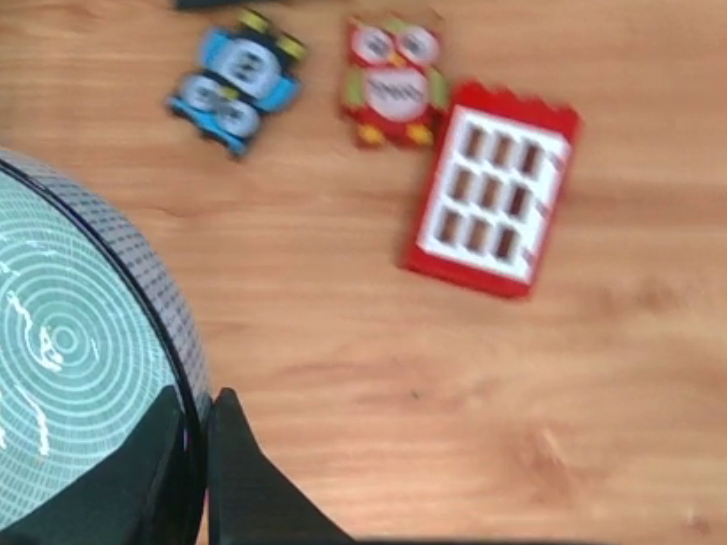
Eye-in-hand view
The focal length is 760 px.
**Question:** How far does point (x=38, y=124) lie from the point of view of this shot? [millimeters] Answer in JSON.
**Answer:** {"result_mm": 402}

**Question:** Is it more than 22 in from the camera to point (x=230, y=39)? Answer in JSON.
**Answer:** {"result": false}

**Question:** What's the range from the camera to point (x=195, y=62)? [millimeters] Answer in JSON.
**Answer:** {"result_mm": 414}

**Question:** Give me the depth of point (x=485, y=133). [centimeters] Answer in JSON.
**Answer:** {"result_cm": 39.5}

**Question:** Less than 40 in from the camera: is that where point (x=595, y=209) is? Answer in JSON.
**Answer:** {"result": true}

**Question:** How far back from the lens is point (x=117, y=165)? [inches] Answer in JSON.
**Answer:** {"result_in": 16.0}

